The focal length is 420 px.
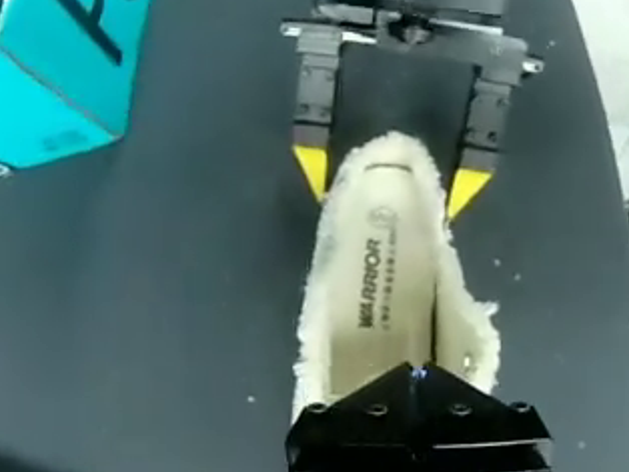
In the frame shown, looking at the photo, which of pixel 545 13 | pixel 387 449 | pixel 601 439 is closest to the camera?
pixel 387 449

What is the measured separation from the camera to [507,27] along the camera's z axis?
0.278 meters

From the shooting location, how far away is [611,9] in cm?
100.3

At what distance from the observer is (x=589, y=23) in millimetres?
1005

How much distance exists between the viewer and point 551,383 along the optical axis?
0.785 feet

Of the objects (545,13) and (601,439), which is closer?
(601,439)

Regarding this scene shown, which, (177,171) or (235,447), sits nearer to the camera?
(235,447)

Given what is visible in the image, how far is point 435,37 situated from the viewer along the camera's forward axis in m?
0.178

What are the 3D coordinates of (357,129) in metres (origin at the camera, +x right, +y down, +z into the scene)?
(0.028, -0.073, 0.282)

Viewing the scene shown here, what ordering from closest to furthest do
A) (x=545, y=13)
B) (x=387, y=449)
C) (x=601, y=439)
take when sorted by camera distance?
(x=387, y=449)
(x=601, y=439)
(x=545, y=13)

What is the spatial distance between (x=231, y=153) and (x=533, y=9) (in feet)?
0.874

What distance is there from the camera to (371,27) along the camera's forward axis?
188 millimetres

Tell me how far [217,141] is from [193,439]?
212 mm

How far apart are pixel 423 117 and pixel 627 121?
1088 mm

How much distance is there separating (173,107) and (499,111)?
0.775ft

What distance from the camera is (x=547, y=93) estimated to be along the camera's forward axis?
10.47 inches

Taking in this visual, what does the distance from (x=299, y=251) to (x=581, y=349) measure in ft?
0.668

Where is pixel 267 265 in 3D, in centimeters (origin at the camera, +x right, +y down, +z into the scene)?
(-3.1, 1.9, 27.8)

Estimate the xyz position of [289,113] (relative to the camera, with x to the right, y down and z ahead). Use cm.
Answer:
(-2.0, -8.6, 29.1)

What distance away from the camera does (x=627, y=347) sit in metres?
0.232

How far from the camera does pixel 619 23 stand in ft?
3.259

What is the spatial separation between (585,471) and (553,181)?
0.717ft
